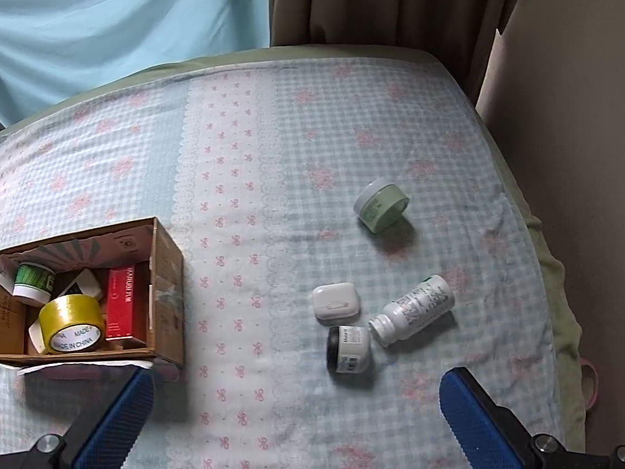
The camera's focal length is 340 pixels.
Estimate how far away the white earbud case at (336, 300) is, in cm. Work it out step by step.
Physical span ~ 5.9 cm
Opposite edges: (312, 304), (359, 298)
Span in the image = sqrt((359 - 312)**2 + (304 - 298)**2) = 47 px
Depth = focal length * physical span / span in the image = 340 * 5.9 / 47 = 42.7 cm
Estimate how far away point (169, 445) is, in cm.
36.3
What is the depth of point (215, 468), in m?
0.35
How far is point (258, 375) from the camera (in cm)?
40.0
